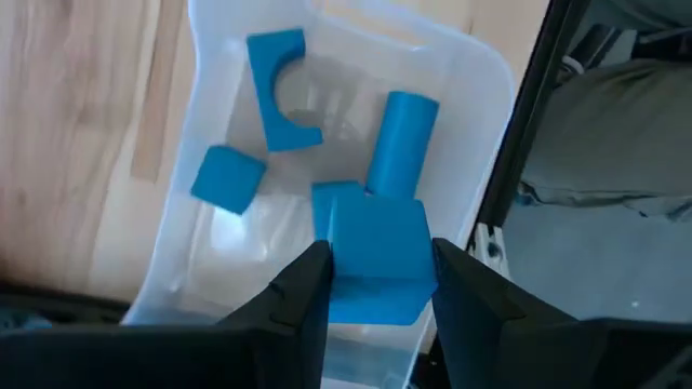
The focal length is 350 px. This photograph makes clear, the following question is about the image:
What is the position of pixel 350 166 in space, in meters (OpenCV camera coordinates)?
(0.002, -0.020, 0.230)

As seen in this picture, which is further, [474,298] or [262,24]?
[262,24]

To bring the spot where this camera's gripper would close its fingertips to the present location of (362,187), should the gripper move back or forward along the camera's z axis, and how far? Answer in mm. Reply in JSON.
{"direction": "forward", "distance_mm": 99}

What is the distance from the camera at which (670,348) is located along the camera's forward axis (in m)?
0.037

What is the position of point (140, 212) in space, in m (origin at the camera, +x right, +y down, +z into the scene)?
(-0.132, 0.009, 0.220)

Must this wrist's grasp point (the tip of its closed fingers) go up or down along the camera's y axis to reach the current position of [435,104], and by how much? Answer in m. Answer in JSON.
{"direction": "up", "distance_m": 0.072}

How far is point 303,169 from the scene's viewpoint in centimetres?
22.7

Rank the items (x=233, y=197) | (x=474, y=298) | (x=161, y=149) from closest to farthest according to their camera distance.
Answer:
(x=474, y=298) < (x=233, y=197) < (x=161, y=149)

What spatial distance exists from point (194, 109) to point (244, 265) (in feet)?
0.341

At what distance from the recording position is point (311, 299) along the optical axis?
70mm

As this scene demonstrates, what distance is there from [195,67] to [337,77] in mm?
85

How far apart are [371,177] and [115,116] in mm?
157

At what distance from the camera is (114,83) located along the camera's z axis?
203mm

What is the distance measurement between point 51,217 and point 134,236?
49 mm

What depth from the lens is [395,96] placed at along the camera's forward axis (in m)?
0.201

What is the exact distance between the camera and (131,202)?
218 mm

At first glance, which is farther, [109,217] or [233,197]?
[109,217]

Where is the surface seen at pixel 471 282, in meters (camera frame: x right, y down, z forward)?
(0.027, 0.019, 0.077)

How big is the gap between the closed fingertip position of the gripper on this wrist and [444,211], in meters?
0.148

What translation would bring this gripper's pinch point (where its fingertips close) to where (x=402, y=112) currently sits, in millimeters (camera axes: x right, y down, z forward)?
(21, -67, 89)

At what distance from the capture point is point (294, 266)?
0.278ft

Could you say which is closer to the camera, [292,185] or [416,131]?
[416,131]

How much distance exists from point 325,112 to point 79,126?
0.147m

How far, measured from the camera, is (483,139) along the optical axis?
0.783 ft

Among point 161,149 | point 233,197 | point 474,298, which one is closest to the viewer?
point 474,298

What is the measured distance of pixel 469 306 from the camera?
75 mm

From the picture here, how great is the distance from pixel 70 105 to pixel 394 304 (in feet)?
0.721
